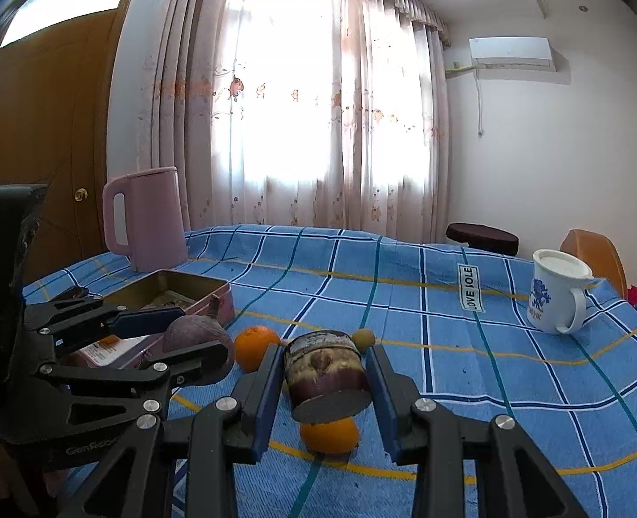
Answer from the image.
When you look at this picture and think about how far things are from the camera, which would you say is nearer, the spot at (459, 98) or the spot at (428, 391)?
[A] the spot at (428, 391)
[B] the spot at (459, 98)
A

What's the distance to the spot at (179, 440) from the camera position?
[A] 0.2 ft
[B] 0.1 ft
A

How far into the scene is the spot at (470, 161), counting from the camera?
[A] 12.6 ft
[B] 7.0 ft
B

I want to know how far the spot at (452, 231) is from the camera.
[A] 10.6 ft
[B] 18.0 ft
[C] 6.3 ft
C

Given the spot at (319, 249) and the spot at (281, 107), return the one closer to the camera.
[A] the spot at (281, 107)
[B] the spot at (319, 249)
B

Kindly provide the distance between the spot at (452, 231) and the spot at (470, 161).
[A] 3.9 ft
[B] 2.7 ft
B

